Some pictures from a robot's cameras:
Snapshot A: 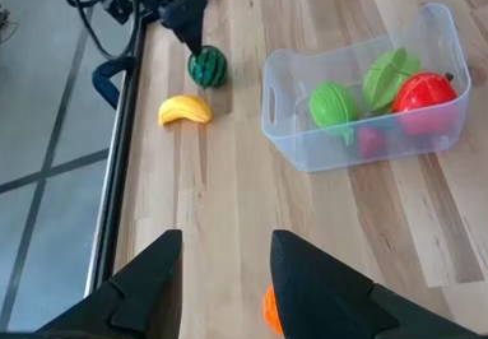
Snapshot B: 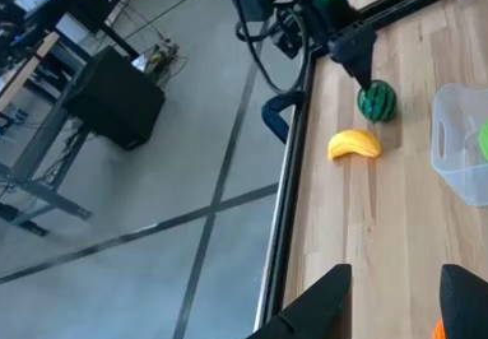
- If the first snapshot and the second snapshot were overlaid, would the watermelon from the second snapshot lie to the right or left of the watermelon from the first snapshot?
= right
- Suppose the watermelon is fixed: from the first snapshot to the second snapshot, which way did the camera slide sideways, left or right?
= left
